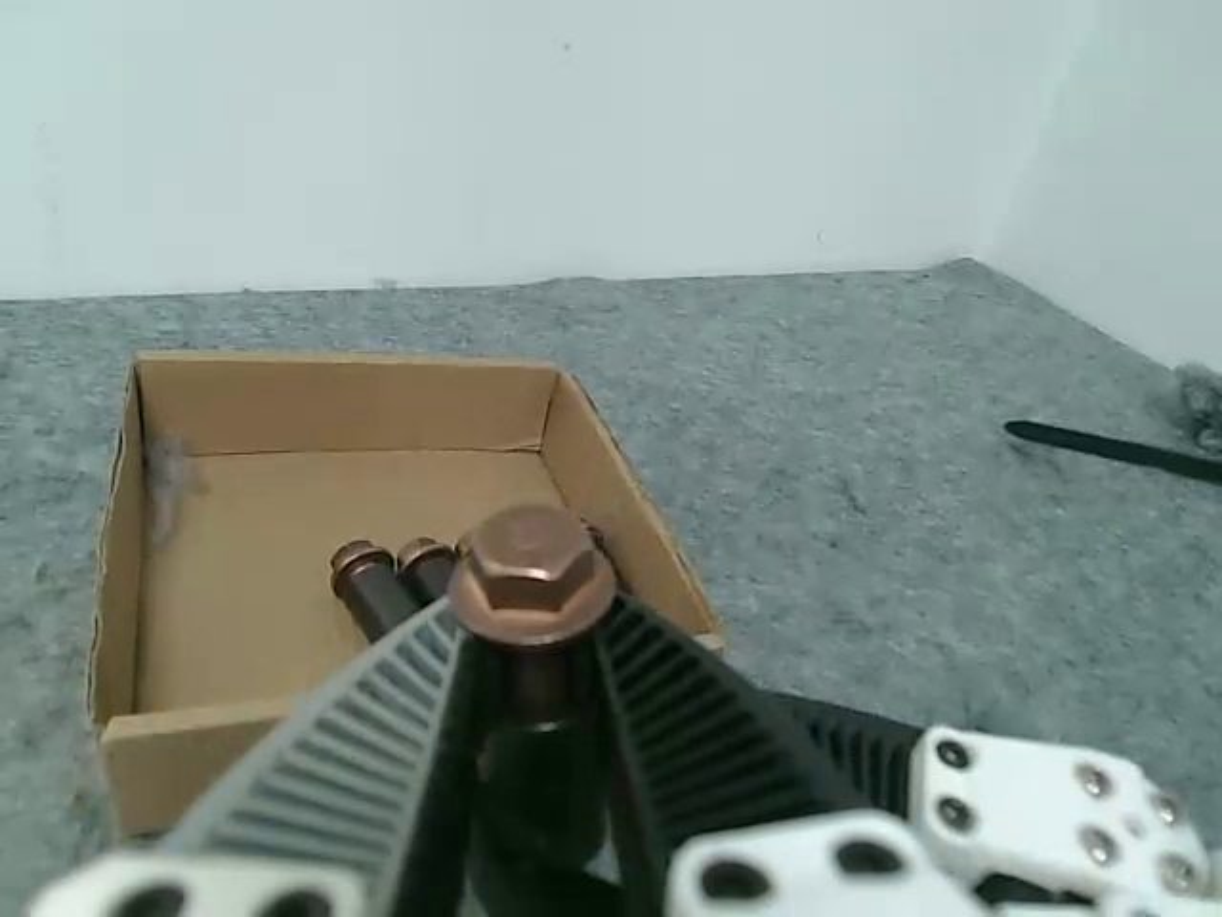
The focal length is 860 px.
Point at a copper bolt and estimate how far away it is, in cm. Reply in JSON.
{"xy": [531, 583], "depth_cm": 11.5}
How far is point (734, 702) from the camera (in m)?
0.096
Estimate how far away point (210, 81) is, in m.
0.444
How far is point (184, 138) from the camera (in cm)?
45.5
